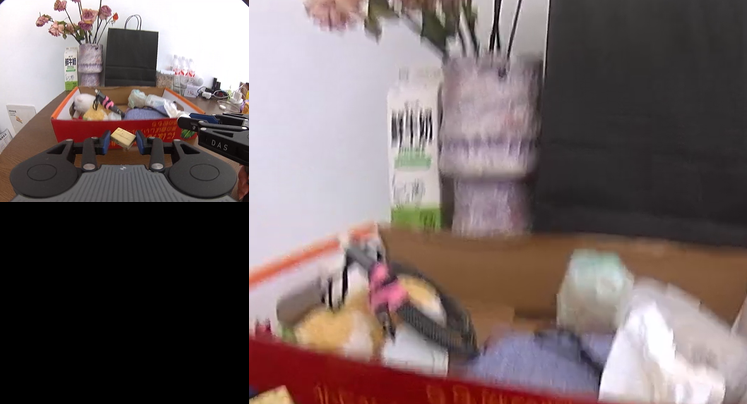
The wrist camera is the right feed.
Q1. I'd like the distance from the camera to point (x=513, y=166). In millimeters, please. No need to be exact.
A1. 624

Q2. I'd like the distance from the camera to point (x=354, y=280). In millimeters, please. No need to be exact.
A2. 314

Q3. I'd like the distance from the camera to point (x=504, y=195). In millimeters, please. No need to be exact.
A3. 646

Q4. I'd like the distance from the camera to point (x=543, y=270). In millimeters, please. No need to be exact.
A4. 419

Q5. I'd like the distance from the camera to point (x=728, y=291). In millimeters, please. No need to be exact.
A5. 365

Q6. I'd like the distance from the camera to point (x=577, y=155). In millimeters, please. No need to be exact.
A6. 581

